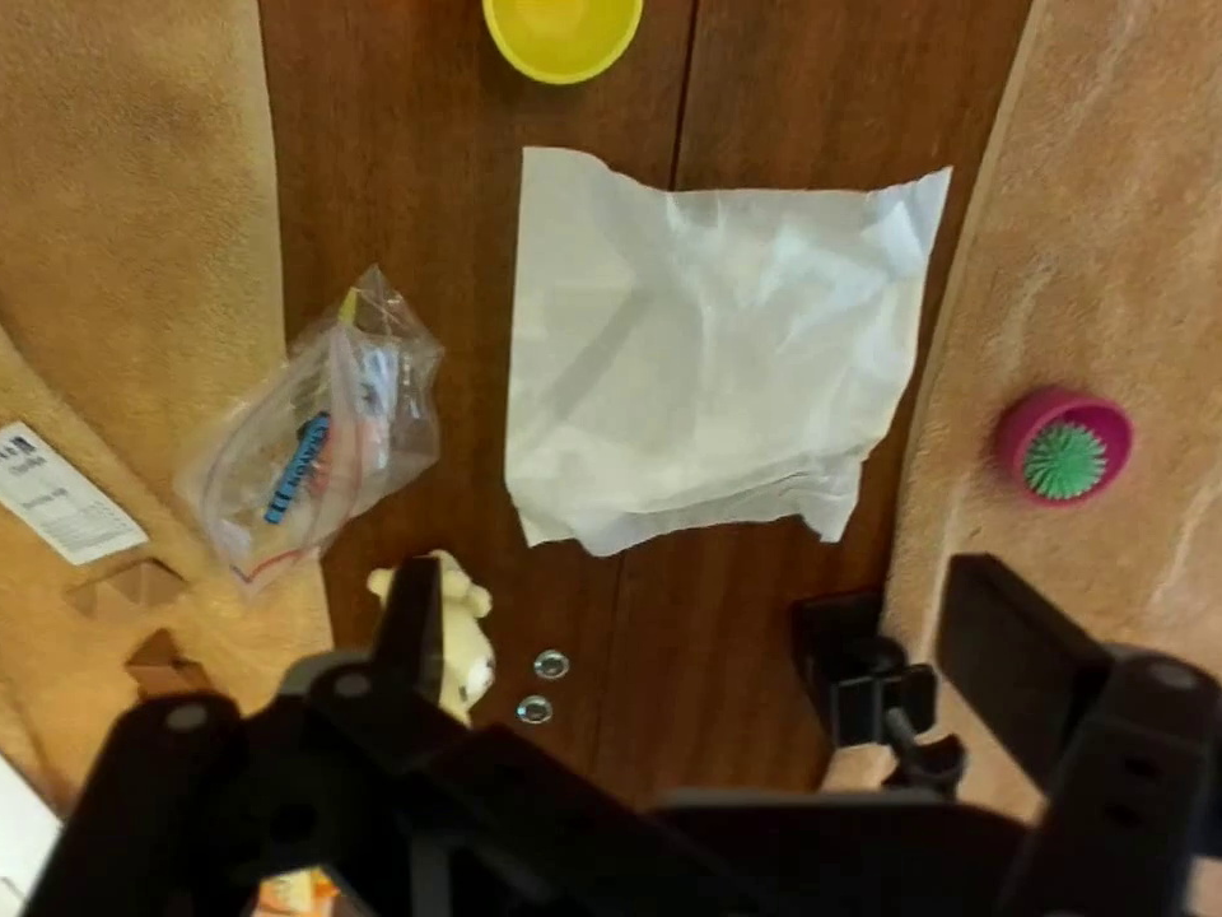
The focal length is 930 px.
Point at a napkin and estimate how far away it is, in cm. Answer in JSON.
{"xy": [717, 358], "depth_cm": 44.1}
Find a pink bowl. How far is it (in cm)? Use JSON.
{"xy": [1064, 447], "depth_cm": 46.0}
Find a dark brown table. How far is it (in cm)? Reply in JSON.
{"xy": [704, 688], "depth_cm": 56.6}
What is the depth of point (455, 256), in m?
0.429
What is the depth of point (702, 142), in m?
0.413
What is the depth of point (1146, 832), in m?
0.082
